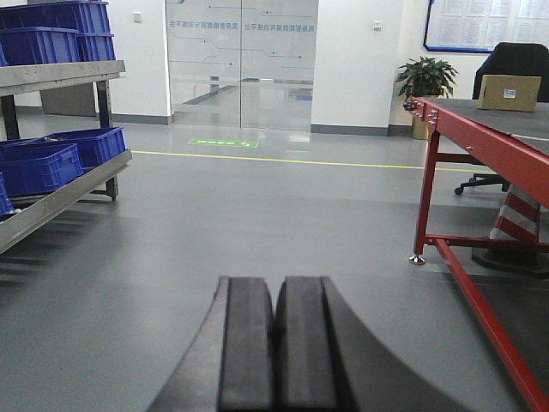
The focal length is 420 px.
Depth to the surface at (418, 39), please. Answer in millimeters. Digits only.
5063
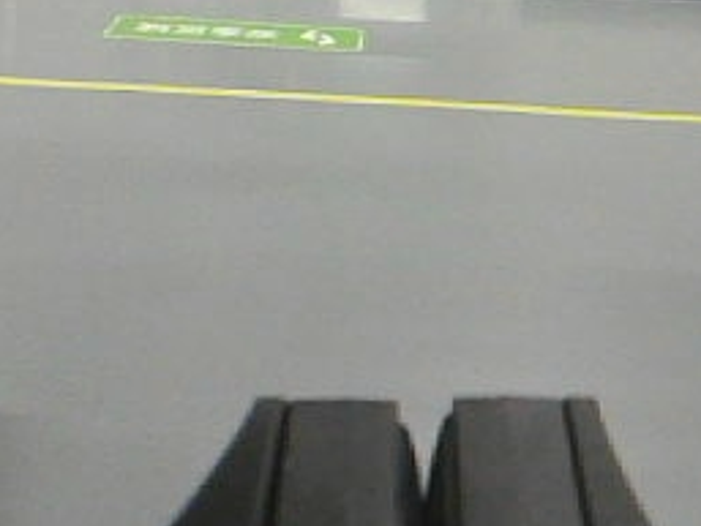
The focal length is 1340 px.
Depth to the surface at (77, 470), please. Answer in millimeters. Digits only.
1820
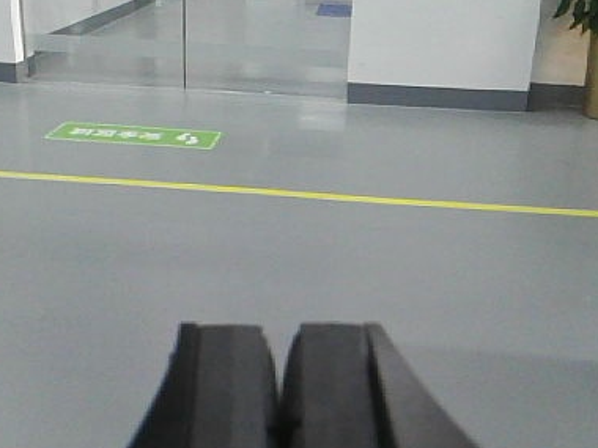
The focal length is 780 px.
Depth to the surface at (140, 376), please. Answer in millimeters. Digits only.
1741
